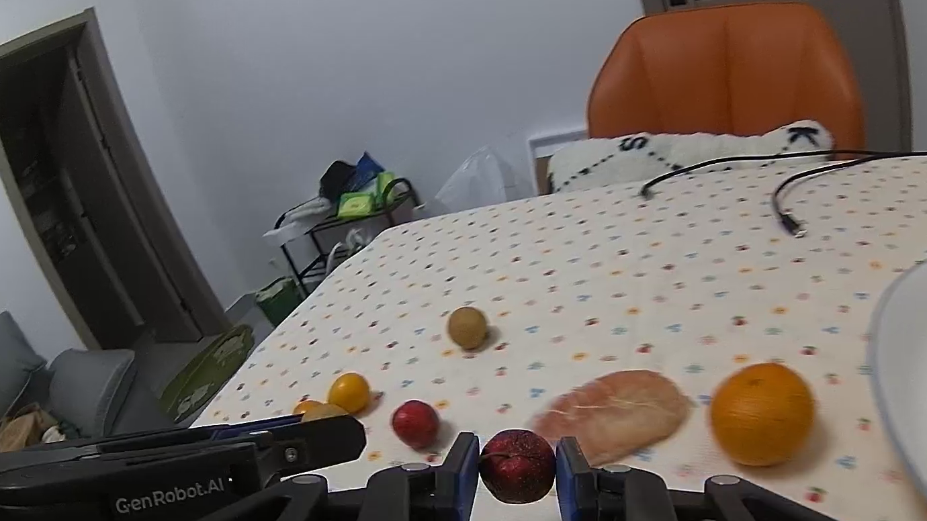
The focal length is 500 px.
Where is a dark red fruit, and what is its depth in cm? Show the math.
Location: (518, 464)
Endpoints: (517, 429), (517, 504)
Apparent size = 504 − 429 = 75 px
True size ≈ 2.0 cm
Depth = focal length × true size ÷ apparent size = 500 × 2.0 ÷ 75 = 13.3 cm
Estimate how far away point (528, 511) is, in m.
0.201
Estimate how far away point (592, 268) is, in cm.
35.9
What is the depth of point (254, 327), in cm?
238.1
